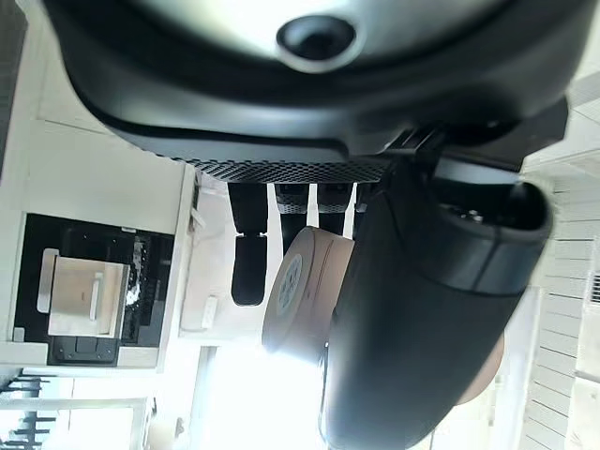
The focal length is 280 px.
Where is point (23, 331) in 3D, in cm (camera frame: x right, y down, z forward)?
(-126.1, 40.6, 121.2)

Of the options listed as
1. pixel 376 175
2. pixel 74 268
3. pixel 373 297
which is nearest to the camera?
pixel 373 297

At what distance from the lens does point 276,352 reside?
0.332 ft

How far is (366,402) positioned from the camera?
0.250 ft

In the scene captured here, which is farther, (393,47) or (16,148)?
(16,148)

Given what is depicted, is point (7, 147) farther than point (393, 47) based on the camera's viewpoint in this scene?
Yes

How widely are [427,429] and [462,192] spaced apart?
64 millimetres

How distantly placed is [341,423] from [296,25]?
94 millimetres

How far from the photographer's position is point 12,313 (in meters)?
1.201

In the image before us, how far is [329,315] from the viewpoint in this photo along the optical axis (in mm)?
100

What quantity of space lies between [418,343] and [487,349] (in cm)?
1.4

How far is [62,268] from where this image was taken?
1.011 metres

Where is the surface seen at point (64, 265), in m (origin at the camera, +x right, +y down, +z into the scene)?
(-0.895, 0.100, 1.011)

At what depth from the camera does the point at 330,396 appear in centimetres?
8.3

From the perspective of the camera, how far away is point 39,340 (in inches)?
48.74

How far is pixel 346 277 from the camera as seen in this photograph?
7.7cm

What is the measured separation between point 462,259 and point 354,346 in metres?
0.035

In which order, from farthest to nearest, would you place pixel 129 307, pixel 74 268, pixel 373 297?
pixel 129 307 → pixel 74 268 → pixel 373 297

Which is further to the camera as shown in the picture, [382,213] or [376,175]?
[376,175]

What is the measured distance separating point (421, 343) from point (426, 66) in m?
0.055

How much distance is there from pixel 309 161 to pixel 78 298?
4.313 feet

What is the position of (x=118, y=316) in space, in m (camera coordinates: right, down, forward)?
(-0.745, 0.300, 1.081)

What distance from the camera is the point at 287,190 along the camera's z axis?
0.151 m
